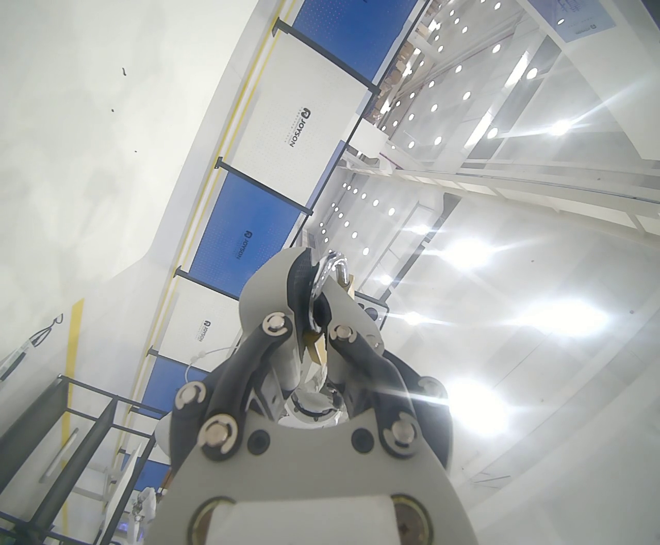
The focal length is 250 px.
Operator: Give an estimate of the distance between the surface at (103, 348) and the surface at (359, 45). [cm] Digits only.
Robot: 371
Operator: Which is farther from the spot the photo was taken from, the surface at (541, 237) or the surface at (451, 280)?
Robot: surface at (451, 280)
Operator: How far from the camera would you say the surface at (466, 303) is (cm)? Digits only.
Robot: 450
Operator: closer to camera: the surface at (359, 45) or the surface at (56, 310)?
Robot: surface at (56, 310)
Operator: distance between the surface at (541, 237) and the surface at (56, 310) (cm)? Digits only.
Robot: 547
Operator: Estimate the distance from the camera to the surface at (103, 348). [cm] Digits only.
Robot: 210
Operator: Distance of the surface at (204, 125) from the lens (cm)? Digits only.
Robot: 213
